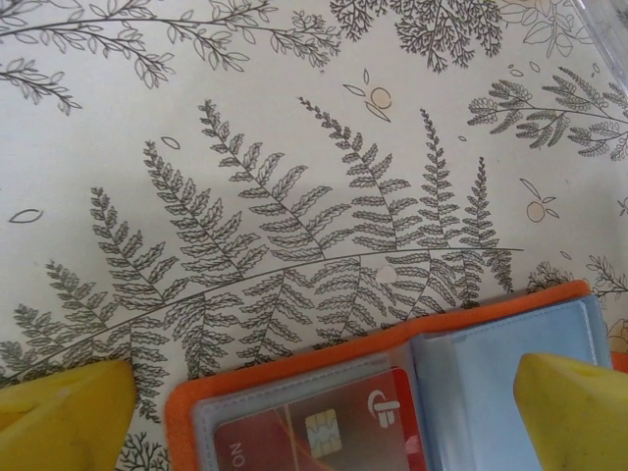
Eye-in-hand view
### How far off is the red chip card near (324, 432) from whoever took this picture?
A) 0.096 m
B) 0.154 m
A

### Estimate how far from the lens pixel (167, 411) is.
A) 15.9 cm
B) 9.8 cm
B

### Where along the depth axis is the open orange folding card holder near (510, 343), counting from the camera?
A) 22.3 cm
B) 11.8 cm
B

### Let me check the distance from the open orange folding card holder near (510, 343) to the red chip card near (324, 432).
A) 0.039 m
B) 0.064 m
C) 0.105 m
B

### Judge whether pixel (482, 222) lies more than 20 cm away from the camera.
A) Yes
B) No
B

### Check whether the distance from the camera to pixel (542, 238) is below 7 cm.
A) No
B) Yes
A

